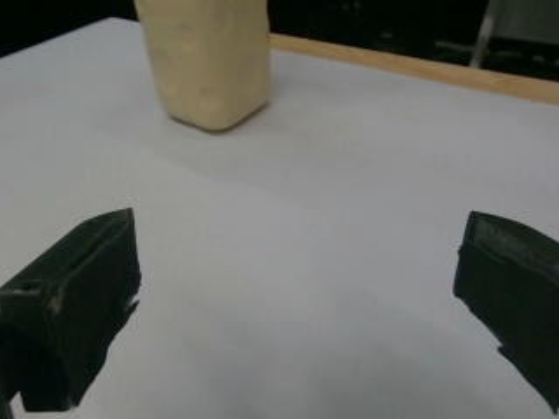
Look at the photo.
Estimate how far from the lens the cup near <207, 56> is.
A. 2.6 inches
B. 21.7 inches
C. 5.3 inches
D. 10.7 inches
D
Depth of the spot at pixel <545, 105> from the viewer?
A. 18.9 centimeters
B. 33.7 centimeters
B
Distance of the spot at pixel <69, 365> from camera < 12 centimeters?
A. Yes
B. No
A
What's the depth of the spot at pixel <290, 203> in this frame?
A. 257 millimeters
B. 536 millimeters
A
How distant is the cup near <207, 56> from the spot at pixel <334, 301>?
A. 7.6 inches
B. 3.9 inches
A
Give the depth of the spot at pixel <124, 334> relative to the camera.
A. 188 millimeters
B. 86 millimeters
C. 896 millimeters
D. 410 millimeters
A
